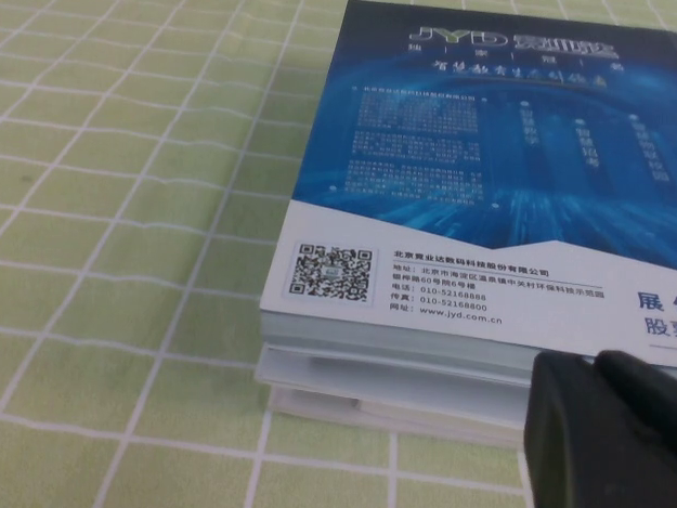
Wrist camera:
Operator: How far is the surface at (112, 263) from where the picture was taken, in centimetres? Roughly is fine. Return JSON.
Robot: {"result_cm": 31}
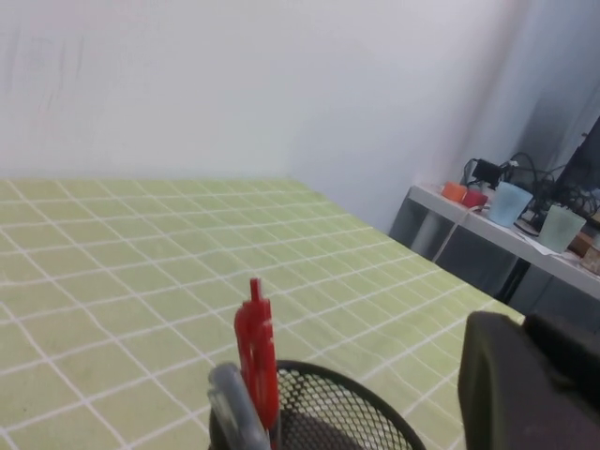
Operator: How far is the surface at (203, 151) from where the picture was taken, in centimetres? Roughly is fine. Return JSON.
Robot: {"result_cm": 72}
